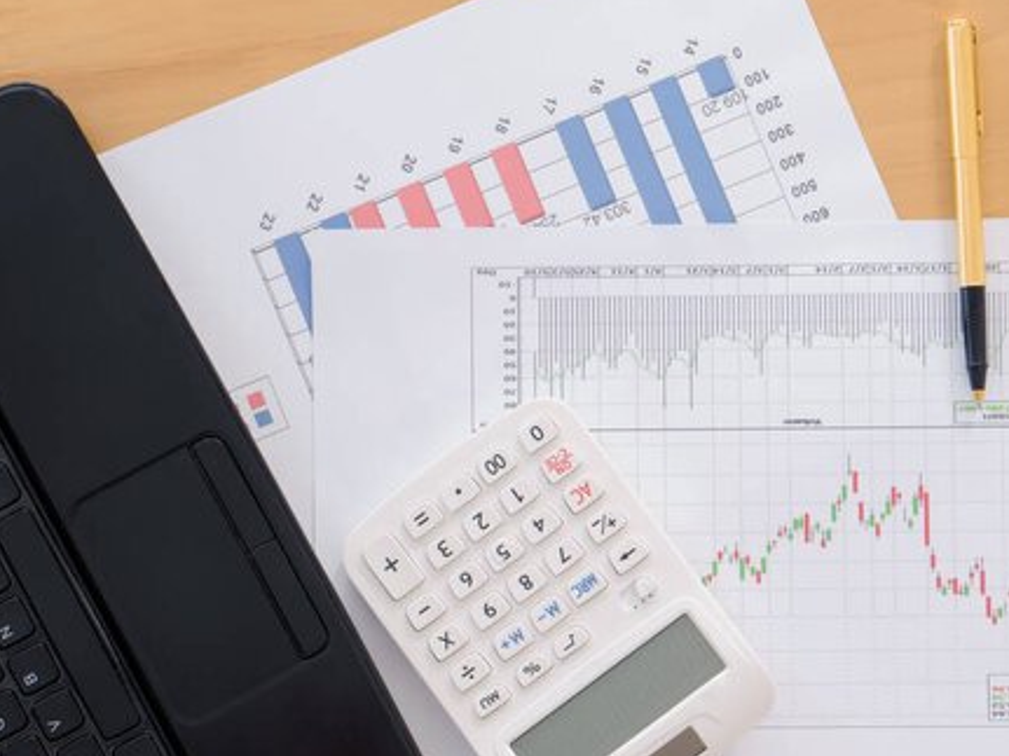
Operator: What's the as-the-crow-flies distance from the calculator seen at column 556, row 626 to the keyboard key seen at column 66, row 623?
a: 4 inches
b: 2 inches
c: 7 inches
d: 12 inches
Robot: c
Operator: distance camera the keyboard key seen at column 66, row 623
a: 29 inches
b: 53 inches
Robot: a
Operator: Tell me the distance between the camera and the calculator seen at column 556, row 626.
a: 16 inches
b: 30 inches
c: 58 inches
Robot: b
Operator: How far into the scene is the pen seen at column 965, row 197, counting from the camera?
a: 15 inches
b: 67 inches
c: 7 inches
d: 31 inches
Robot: d
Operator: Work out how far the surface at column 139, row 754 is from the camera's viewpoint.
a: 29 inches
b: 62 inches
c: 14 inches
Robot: a
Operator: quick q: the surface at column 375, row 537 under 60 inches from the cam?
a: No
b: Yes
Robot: b
